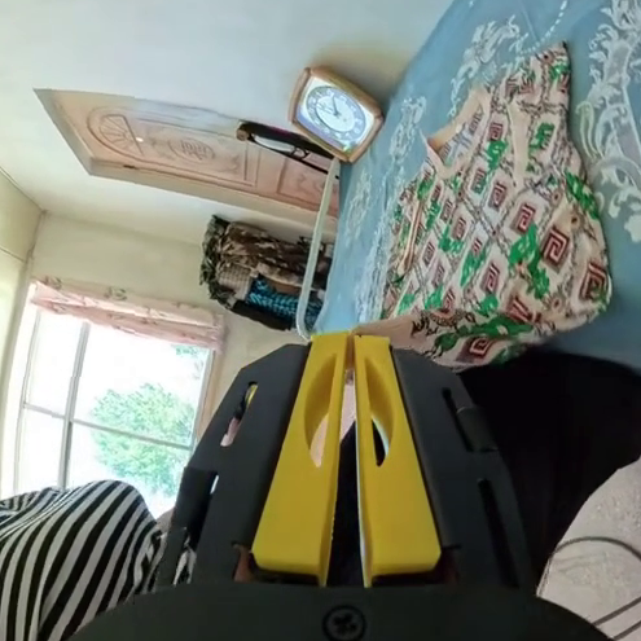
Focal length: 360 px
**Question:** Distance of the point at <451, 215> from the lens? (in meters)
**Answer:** 0.68

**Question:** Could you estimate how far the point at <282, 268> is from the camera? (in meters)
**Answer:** 3.07

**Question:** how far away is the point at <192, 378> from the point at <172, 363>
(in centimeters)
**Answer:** 28

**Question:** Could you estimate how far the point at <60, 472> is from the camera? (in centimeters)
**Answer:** 356

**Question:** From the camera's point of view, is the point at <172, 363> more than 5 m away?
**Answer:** Nope

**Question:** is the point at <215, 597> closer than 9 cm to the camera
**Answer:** Yep

